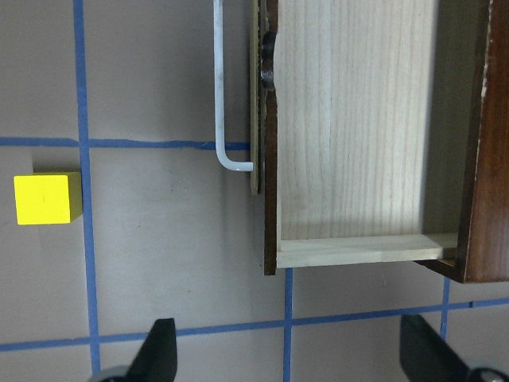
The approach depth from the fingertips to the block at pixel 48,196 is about 0.221 meters.
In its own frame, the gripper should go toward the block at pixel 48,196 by 0.226 meters left and 0.030 meters up.
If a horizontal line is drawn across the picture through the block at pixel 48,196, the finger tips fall below it.
